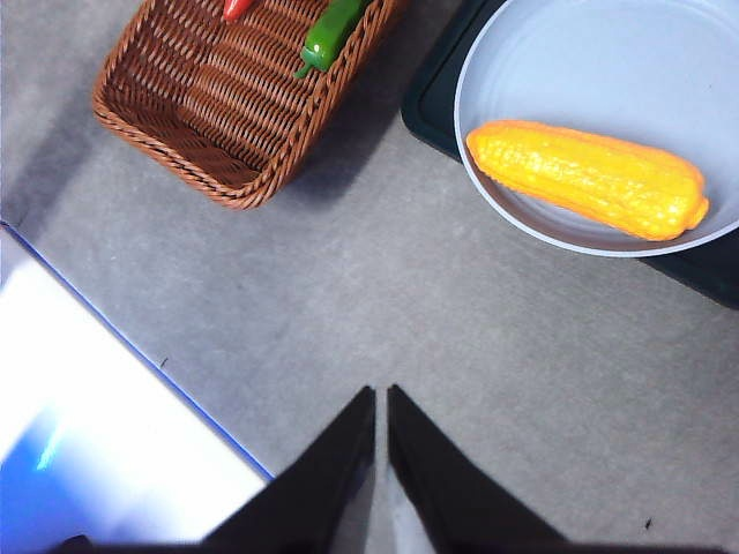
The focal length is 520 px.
Looking at the corn, how wide is it?
A) 0.043 metres B) 0.021 metres C) 0.030 metres

A

Let me know the length of the corn.
A) 0.242 metres B) 0.432 metres C) 0.136 metres D) 0.771 metres

C

Which is closest to the camera between the corn and the plate?
A) the plate B) the corn

B

distance the corn at column 588, row 178 and the plate at column 601, row 59
A) 0.051 metres B) 0.024 metres C) 0.107 metres D) 0.012 metres

C

